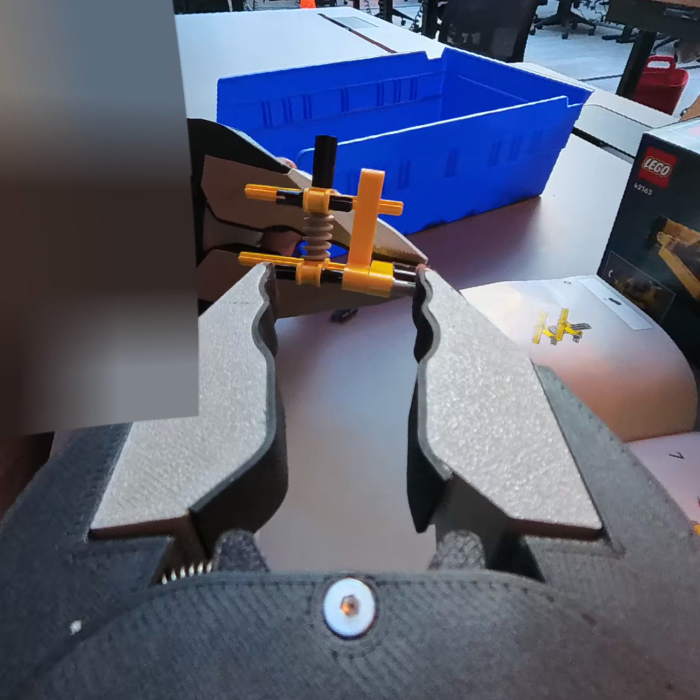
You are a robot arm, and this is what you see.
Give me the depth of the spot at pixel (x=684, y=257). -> 0.254 metres.
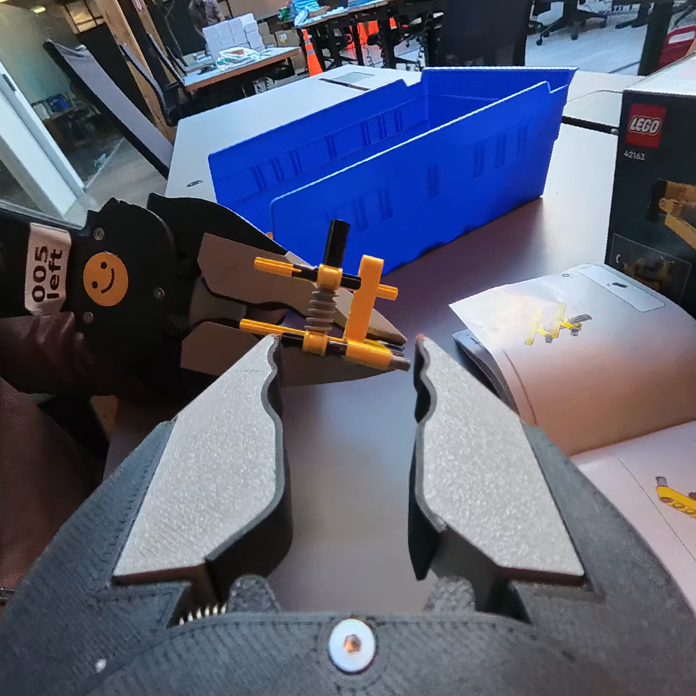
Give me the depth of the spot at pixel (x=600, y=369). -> 0.192 metres.
